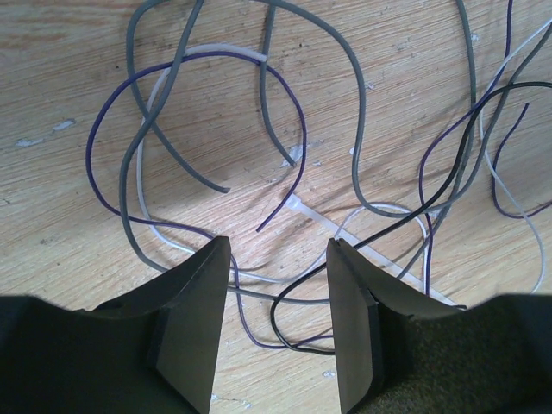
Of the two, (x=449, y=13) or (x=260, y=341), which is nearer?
(x=449, y=13)

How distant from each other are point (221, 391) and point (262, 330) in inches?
2.06

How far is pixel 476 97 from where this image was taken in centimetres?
20.0

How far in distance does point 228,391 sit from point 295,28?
0.727ft

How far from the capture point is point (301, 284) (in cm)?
21.1

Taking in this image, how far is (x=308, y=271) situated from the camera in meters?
0.209

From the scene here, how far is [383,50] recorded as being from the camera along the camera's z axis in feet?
0.565

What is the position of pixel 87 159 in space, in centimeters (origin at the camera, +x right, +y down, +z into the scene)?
(-8.3, -2.2, 14.8)

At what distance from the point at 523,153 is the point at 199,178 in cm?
21.9

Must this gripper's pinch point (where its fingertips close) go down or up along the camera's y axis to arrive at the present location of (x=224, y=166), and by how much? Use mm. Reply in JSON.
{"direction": "up", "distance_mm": 39}

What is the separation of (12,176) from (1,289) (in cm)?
5.6

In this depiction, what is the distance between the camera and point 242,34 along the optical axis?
149mm

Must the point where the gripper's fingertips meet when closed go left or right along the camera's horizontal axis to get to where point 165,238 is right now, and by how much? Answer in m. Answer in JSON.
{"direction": "left", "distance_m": 0.049}

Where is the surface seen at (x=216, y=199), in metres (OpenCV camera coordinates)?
(-0.031, -0.004, 0.174)

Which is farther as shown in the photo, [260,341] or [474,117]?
[260,341]

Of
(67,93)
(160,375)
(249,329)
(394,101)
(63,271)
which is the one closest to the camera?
(160,375)

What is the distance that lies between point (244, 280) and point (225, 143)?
0.266ft

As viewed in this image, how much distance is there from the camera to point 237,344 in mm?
213

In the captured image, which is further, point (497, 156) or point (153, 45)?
point (497, 156)

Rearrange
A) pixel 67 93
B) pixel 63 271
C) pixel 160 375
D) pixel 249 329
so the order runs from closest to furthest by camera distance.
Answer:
1. pixel 160 375
2. pixel 67 93
3. pixel 63 271
4. pixel 249 329

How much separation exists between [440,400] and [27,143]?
0.165 m

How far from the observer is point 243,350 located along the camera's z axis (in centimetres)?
21.6

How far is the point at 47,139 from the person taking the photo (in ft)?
0.461

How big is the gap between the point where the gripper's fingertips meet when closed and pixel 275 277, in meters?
0.059

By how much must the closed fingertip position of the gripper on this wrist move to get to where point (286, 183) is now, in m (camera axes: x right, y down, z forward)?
(0.012, -0.031, 0.033)

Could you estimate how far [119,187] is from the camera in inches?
5.75

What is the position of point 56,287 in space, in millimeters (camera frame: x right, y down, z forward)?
(-108, 39, 164)
